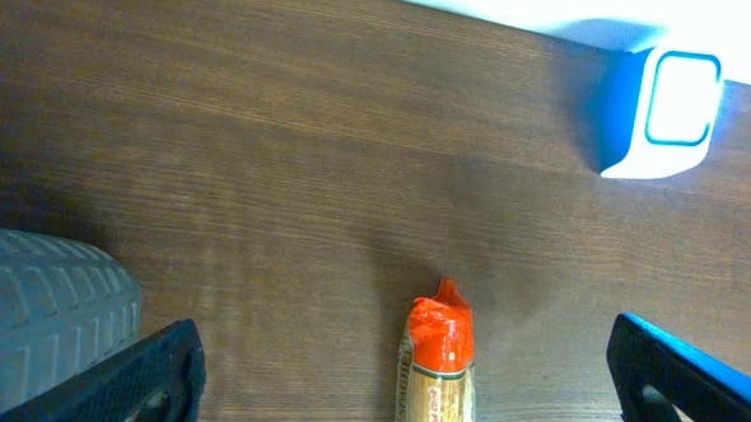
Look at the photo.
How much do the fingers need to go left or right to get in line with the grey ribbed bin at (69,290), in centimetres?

Left by 19.2cm.

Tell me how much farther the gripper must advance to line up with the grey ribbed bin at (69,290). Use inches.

Roughly 4.4in.

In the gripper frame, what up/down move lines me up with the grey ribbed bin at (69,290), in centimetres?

Down by 7.9cm.

